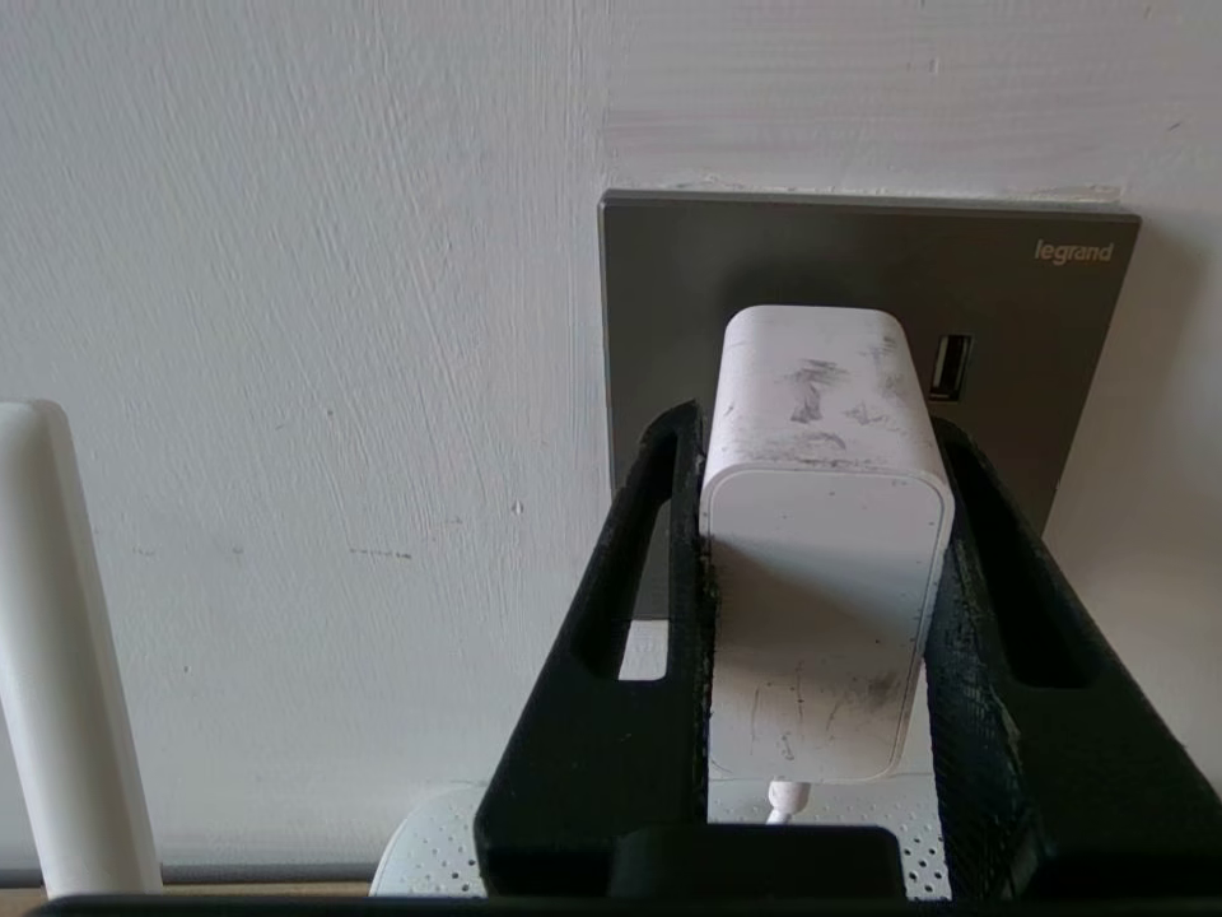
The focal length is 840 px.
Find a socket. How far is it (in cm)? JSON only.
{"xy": [1015, 317], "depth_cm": 14.3}
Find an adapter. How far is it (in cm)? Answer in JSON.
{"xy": [825, 536], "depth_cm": 10.1}
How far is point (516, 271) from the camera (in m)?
0.145
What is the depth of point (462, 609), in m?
0.186
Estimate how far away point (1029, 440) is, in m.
0.156
